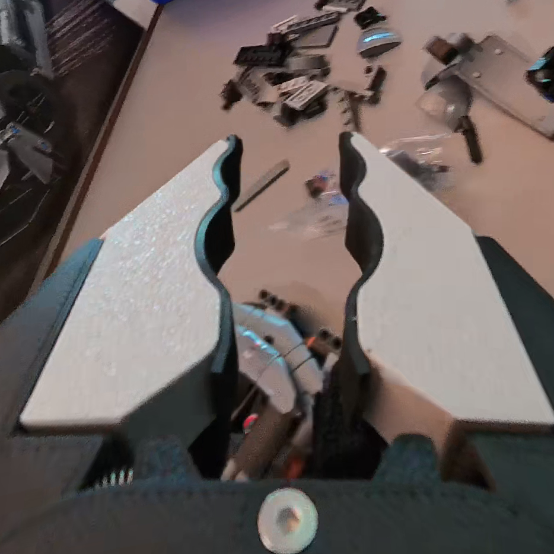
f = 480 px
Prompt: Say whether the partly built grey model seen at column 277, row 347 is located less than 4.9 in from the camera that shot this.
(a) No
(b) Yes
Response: a

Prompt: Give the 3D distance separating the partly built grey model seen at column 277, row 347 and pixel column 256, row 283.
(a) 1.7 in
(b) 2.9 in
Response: b

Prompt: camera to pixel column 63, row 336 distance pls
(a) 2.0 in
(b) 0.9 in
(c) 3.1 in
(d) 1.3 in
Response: c

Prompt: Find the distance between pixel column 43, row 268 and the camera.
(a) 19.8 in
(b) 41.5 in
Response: a

